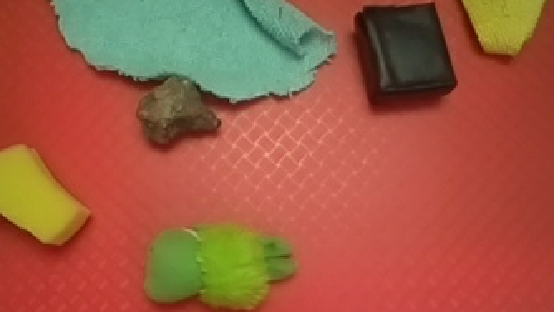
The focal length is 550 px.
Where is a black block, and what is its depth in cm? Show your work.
Pixel: (408, 50)
Endpoints: (397, 6), (412, 96)
Span in the image = sqrt((412 - 397)^2 + (96 - 6)^2) = 91 px
True span ≈ 4.8 cm
Depth = focal length * true span / span in the image = 550 * 4.8 / 91 = 29.0 cm
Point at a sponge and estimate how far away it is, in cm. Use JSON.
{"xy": [24, 193], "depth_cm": 27.2}
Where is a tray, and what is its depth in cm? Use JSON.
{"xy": [529, 243], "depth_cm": 29.7}
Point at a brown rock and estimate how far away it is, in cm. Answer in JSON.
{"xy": [176, 108], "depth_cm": 27.3}
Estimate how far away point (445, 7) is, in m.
0.307
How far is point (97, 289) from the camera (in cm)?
28.9
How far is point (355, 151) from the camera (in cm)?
29.8
